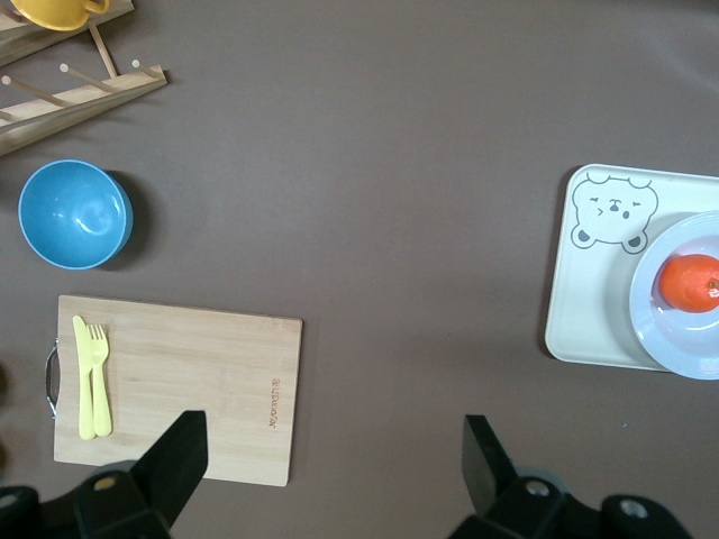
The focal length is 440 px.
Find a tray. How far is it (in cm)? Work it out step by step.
Location: (618, 207)
Edges: (617, 366), (646, 169)
Span in pixels = sqrt((646 - 617)^2 + (366 - 169)^2) = 199 px
Actual span ≈ 26.7 cm
Distance from the camera = focal length * actual span / span in pixels = 440 * 26.7 / 199 = 59.0 cm
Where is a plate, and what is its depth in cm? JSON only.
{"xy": [680, 339], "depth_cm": 59.0}
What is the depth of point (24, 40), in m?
0.55
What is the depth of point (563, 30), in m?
0.56
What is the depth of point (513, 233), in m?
0.58
